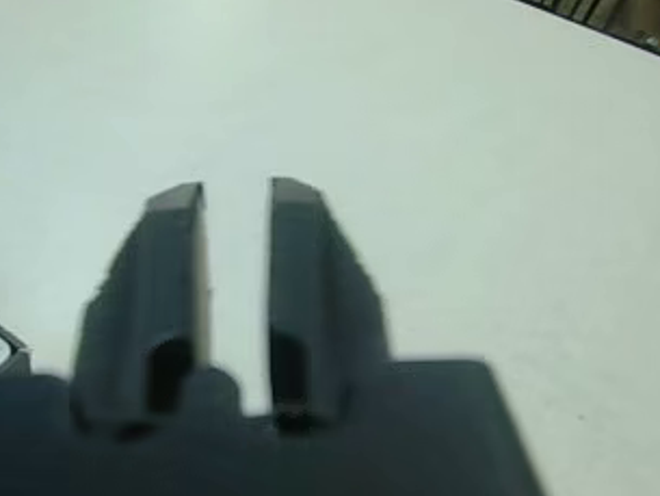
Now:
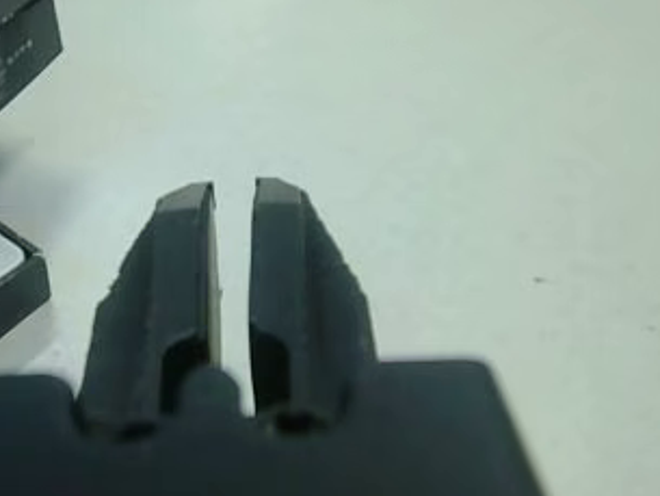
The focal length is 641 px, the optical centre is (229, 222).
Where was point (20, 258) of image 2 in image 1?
[6, 353]
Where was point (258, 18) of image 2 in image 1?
[230, 93]
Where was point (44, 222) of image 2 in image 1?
[24, 305]
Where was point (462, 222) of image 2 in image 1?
[415, 309]
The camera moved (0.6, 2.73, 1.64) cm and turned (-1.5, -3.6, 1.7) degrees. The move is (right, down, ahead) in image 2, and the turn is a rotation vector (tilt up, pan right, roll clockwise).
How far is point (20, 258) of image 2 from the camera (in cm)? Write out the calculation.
In image 1: (6, 353)
Lens distortion: small
With the camera's turn undone = (6, 353) rotated by (1.5, 3.6, -1.7) degrees = (55, 339)
Disparity in y = 339 - 258 = 81 px
Pixels from centre = 339 - 222 = 117 px
Depth = (focal length · move down - pixels from centre · move ahead) / disparity = (641 · 2.73 - 117 · 1.64) / 81 = (1749.93 - 191.88) / 81 = 1558.05 / 81 = 19.2 cm
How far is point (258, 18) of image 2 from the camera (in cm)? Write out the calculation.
In image 1: (230, 93)
Lens distortion: small
With the camera's turn undone = (230, 93) rotated by (1.5, 3.6, -1.7) degrees = (266, 75)
Disparity in y = 75 - 18 = 57 px
Pixels from centre = 75 - 222 = -147 px
Depth = (focal length · move down - pixels from centre · move ahead) / disparity = (641 · 2.73 - (-147) · 1.64) / 57 = (1749.93 - (-241.08)) / 57 = 1991.01 / 57 = 34.9 cm
